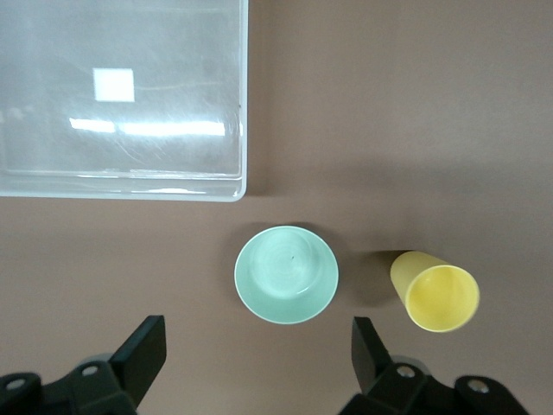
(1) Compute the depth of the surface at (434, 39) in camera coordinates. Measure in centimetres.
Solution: 38.0 cm, roughly.
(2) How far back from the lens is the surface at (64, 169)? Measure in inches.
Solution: Somewhere near 15.9 in.
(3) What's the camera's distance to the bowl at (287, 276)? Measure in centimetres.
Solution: Around 43.2 cm.
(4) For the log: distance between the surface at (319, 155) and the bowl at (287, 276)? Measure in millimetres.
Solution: The distance is about 158 mm.
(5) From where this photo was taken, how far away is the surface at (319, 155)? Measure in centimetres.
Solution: Maybe 40.3 cm.
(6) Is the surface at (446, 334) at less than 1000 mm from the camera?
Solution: Yes
